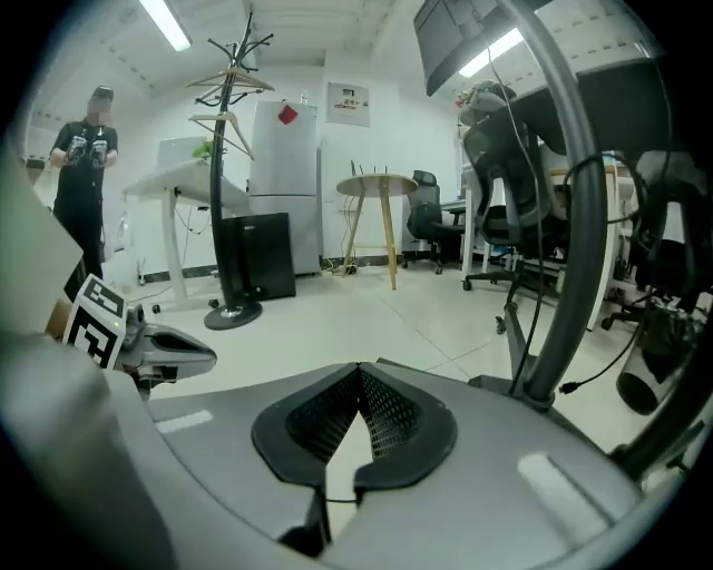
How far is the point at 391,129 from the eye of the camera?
1523 millimetres

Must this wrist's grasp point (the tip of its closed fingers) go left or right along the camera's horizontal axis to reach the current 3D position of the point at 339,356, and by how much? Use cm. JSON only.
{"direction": "left", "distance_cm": 4.5}

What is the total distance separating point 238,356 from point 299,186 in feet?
4.00

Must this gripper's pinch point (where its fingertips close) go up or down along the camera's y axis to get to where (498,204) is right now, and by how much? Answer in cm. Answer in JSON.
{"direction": "up", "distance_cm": 45.1}

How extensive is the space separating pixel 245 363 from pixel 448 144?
3.17 metres

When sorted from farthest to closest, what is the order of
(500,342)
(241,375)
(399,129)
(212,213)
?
(399,129), (212,213), (500,342), (241,375)

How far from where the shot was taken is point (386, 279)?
131.7 centimetres

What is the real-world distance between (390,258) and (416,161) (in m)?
1.55

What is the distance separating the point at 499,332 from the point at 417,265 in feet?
4.76

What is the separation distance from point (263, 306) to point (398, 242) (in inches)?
64.88

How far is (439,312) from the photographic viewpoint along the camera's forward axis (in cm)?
74.5

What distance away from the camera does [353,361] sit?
460mm

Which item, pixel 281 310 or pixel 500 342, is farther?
pixel 281 310

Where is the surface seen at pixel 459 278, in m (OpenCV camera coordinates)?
(0.888, -0.026, 1.315)

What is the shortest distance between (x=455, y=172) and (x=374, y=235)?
1.68 meters

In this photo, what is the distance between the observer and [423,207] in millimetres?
1800

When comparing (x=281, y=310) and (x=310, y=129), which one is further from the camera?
(x=310, y=129)

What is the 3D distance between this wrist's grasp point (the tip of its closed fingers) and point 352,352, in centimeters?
42.6

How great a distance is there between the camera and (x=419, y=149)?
170.5 centimetres

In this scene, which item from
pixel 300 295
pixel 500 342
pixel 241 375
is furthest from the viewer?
pixel 300 295

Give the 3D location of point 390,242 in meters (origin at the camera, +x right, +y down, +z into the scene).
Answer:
(0.223, -0.262, 1.073)

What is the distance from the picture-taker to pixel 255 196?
1057 mm

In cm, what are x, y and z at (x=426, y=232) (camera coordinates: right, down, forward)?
(70.0, -50.2, 158.2)

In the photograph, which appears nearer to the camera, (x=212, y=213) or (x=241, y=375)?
(x=241, y=375)

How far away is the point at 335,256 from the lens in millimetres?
1749

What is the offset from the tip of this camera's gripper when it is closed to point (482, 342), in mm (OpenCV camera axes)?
(453, 160, 386)

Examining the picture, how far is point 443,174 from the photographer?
1.93 meters
